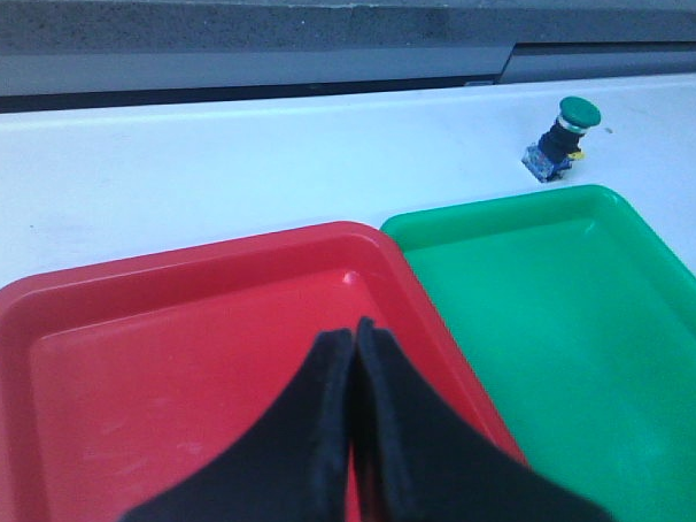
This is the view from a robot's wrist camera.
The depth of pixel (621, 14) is 605 millimetres.
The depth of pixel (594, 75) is 700 millimetres.
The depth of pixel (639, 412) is 400 millimetres.
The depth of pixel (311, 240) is 393 millimetres.
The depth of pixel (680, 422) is 402 millimetres.
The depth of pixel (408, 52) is 542 millimetres.
